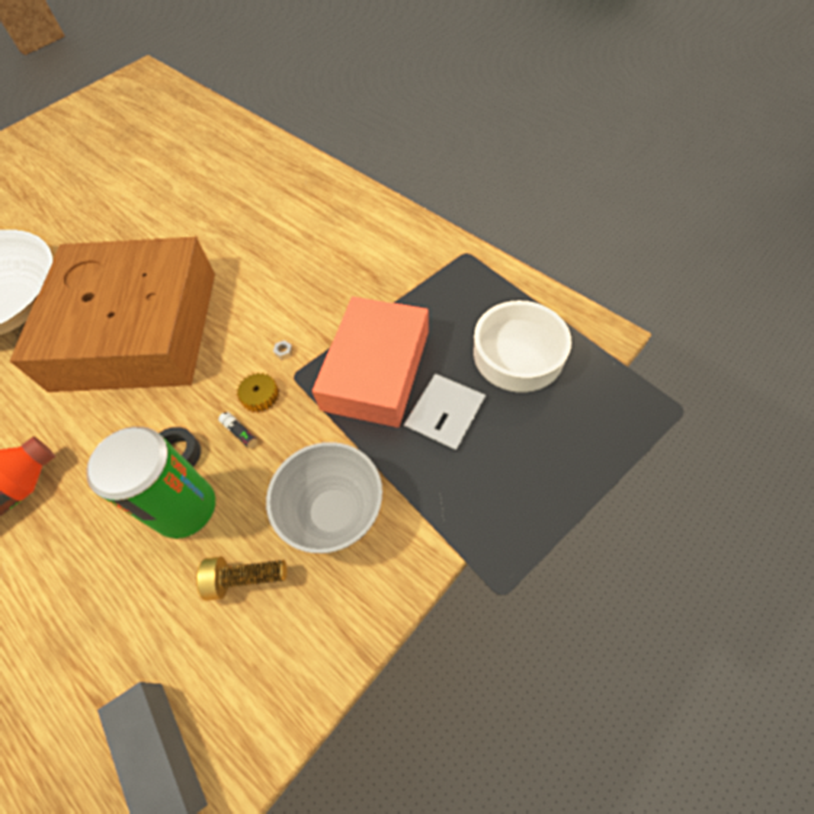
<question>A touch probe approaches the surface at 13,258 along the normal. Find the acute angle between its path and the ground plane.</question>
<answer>Around 46°.</answer>
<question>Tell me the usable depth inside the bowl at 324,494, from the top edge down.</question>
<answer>Around 4.5 centimetres.</answer>
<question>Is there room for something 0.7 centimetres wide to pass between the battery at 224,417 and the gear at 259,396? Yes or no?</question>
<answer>Yes.</answer>
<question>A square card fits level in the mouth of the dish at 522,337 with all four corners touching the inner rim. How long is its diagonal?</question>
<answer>Around 9.6 centimetres.</answer>
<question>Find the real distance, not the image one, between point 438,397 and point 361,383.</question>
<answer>Around 8.8 centimetres.</answer>
